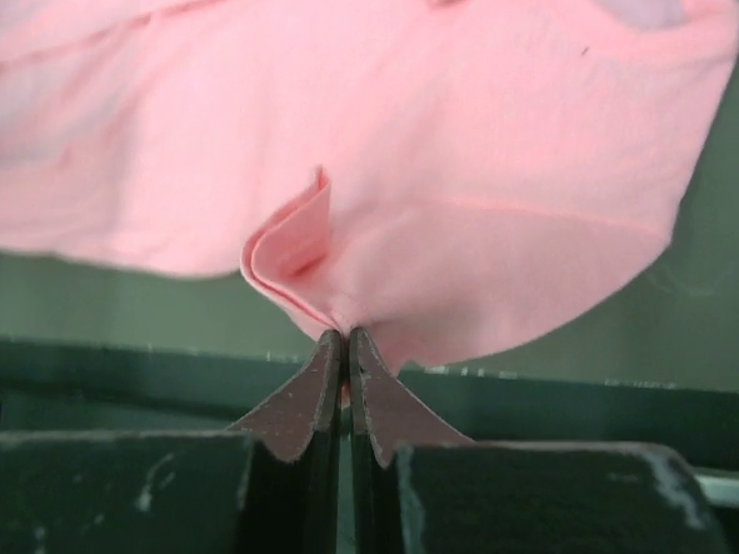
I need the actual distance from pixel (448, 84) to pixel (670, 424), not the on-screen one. ~21.9 centimetres.
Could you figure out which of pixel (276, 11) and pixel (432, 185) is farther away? Pixel (276, 11).
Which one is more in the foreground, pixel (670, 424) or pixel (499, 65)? Pixel (670, 424).
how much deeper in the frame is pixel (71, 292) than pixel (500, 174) ~10.0 centimetres.
